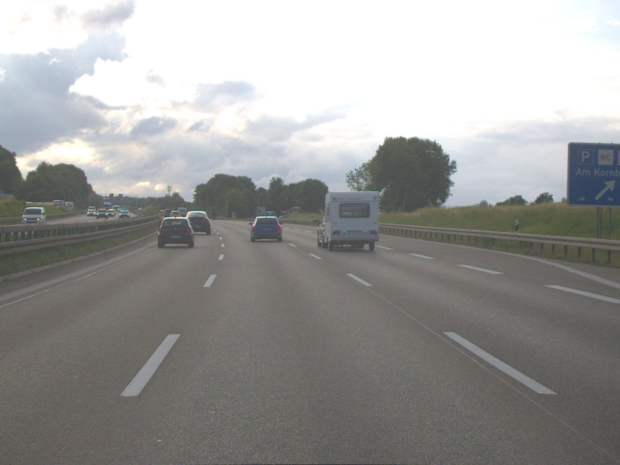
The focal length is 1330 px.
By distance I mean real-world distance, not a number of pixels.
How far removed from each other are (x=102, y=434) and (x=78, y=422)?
1.96 feet

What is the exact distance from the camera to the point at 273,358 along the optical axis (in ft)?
46.7

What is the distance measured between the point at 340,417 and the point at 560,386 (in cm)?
267

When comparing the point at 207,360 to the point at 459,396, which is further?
the point at 207,360

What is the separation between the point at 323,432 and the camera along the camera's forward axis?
9.36 m

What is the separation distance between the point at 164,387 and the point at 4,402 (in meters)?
1.53

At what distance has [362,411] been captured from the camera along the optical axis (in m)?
10.5

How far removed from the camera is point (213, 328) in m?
18.0

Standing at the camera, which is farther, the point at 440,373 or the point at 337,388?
the point at 440,373

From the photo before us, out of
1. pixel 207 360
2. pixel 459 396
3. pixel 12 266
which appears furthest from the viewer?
pixel 12 266

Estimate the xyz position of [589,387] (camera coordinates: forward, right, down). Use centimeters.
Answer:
(1184, 249, 137)

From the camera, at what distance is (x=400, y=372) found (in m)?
12.9

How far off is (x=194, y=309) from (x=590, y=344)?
790 centimetres

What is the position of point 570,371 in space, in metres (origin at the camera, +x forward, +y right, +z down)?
(13.08, 2.57, 1.35)

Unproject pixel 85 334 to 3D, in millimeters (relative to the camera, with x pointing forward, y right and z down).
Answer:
(17169, -2905, 1312)

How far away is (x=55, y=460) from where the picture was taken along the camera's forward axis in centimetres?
827

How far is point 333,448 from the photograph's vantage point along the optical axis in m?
8.76

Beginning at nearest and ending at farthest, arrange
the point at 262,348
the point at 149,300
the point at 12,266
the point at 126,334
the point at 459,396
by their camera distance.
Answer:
the point at 459,396, the point at 262,348, the point at 126,334, the point at 149,300, the point at 12,266

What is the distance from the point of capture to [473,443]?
356 inches

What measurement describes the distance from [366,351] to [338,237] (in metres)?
41.8

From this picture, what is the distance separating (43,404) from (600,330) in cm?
920

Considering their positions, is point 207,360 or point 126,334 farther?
point 126,334

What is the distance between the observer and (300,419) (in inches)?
393
